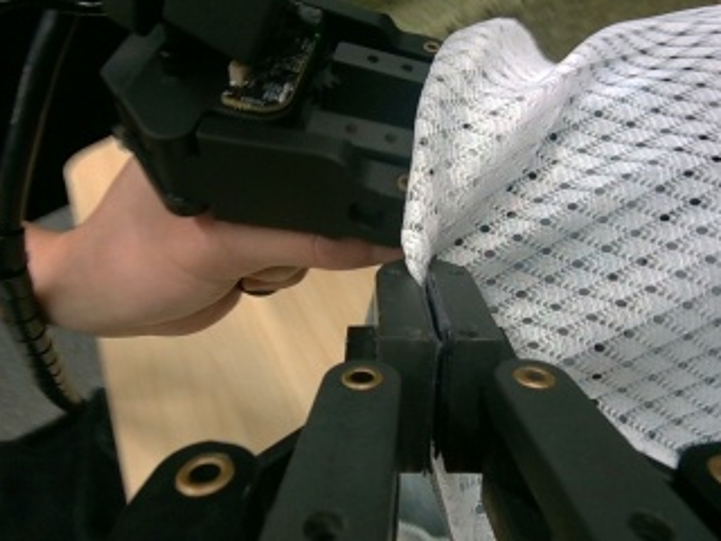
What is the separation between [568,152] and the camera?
0.11m

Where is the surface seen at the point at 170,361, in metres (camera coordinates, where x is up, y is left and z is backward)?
(-0.060, 0.125, -0.323)

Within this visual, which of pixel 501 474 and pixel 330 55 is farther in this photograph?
pixel 330 55

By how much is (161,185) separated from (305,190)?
0.04 metres

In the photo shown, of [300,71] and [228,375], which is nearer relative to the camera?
[300,71]

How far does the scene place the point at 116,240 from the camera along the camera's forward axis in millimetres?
156

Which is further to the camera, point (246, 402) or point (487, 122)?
point (246, 402)

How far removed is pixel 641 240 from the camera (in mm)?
100

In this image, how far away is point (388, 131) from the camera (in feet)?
0.40

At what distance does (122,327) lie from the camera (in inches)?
7.01

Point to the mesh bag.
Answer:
(668, 226)

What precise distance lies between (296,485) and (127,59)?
111 mm

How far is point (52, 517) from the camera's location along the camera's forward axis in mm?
291

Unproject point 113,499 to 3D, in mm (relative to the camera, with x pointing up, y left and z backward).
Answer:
(-134, 144, -288)

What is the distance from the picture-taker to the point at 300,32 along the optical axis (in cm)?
12.9

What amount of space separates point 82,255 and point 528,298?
144mm

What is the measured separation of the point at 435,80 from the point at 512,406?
0.227 feet

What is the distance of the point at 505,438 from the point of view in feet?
0.21
